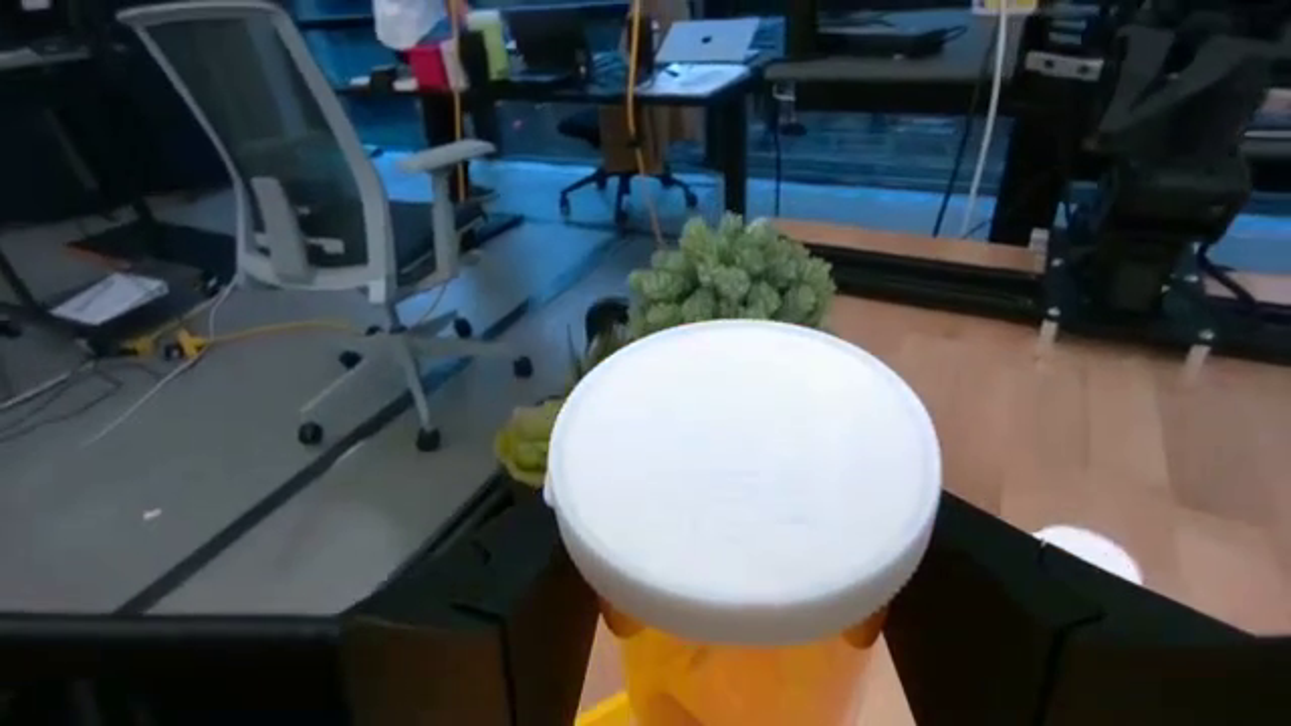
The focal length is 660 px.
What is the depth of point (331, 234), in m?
1.609
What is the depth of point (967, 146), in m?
0.901
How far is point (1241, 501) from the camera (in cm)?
40.2
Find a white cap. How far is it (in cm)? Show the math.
Pixel: (747, 485)
Edge pixels: (549, 482), (939, 482)
Size in the image = 939 - 549 = 390 px
True size ≈ 4.1 cm
Depth = focal length · true size / size in the image = 660 · 4.1 / 390 = 6.9 cm
